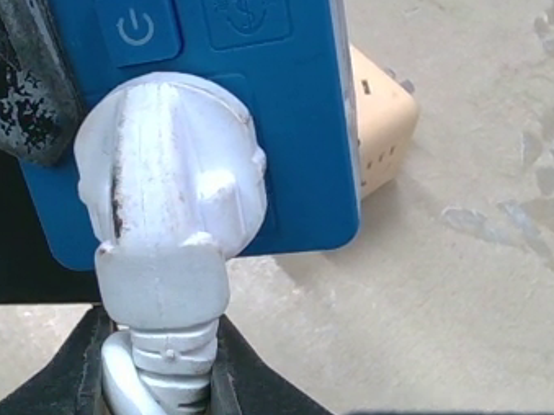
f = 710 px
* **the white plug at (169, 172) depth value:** 101 millimeters
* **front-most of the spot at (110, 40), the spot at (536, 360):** the spot at (110, 40)
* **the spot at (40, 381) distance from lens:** 96 millimeters
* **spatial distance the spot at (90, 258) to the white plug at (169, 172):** 37 millimeters
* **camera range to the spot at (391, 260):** 327 millimeters
